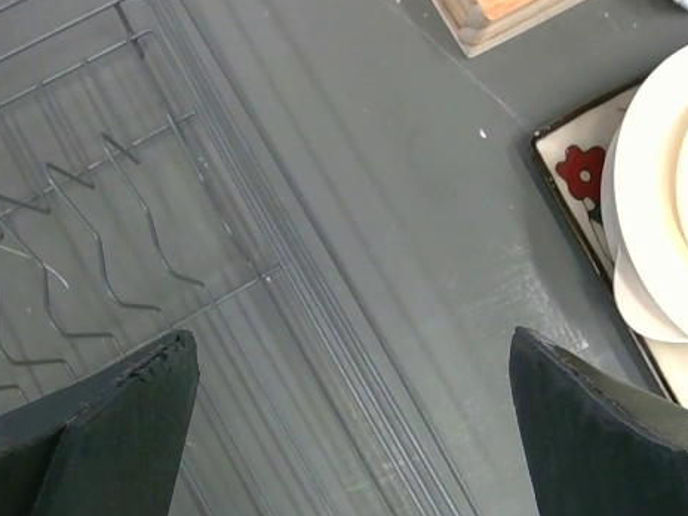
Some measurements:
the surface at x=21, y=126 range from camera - 372 mm
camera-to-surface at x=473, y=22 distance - 353 mm
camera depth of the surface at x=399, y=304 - 366 mm
